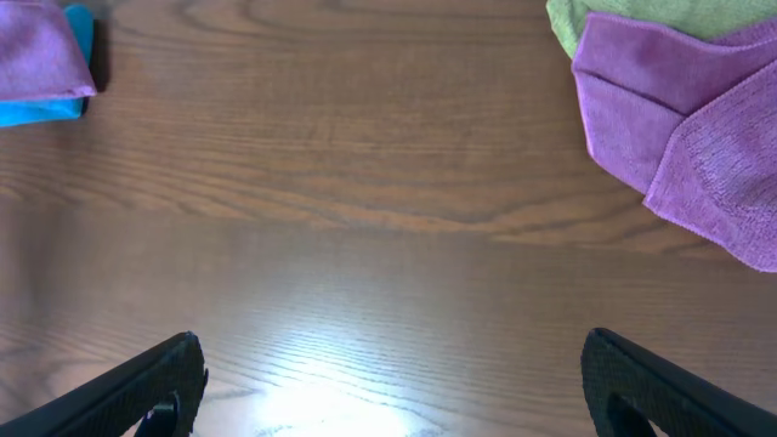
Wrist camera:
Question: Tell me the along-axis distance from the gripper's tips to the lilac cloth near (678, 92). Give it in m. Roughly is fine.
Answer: approx. 0.26m

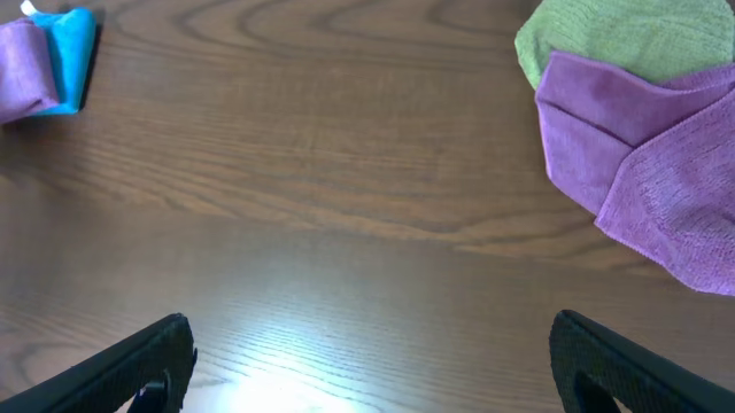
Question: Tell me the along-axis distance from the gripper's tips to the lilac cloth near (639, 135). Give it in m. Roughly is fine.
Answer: approx. 0.26m

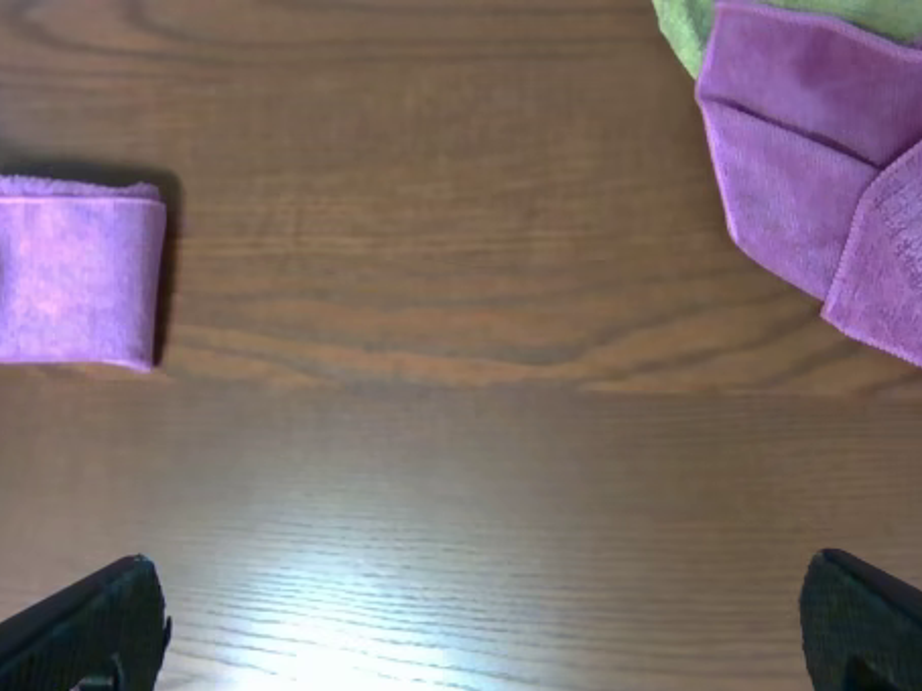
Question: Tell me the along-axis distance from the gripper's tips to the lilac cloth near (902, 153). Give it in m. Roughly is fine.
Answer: approx. 0.26m

